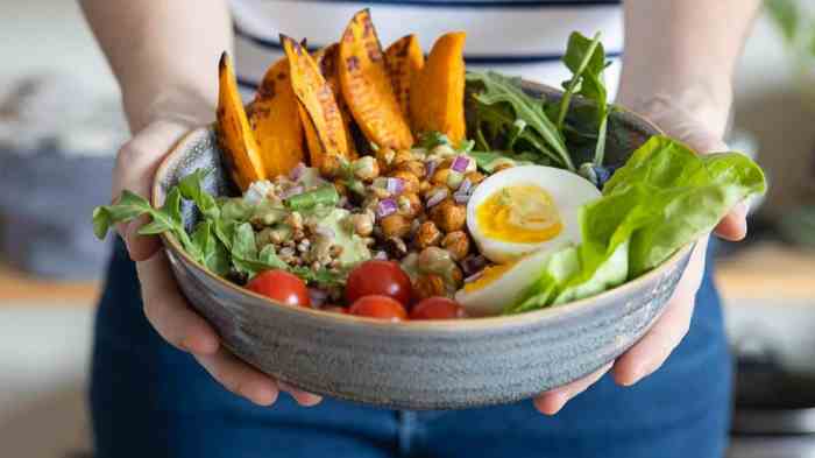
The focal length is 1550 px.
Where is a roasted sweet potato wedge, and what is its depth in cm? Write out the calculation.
Location: (370, 85)
Opposite edges: (351, 20), (390, 147)
Apparent size = √((390 − 351)² + (147 − 20)²) = 133 px
Real size ≈ 6.4 cm
Depth = focal length × real size ÷ apparent size = 1550 × 6.4 ÷ 133 = 74.6 cm
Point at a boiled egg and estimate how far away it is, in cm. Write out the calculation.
Location: (528, 211)
Opposite edges: (469, 230), (596, 189)
Apparent size = √((596 − 469)² + (230 − 189)²) = 133 px
Real size ≈ 5.8 cm
Depth = focal length × real size ÷ apparent size = 1550 × 5.8 ÷ 133 = 67.6 cm
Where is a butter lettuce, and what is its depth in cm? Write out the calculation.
Location: (644, 218)
Opposite edges: (504, 311), (744, 155)
Apparent size = √((744 − 504)² + (311 − 155)²) = 286 px
Real size ≈ 11.1 cm
Depth = focal length × real size ÷ apparent size = 1550 × 11.1 ÷ 286 = 60.2 cm
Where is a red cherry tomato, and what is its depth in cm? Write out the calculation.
Location: (281, 288)
Opposite edges: (252, 279), (310, 300)
Apparent size = √((310 − 252)² + (300 − 279)²) = 62 px
Real size ≈ 2.4 cm
Depth = focal length × real size ÷ apparent size = 1550 × 2.4 ÷ 62 = 60.0 cm
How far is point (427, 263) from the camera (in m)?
0.643
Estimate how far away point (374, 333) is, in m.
0.569
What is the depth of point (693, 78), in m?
0.775
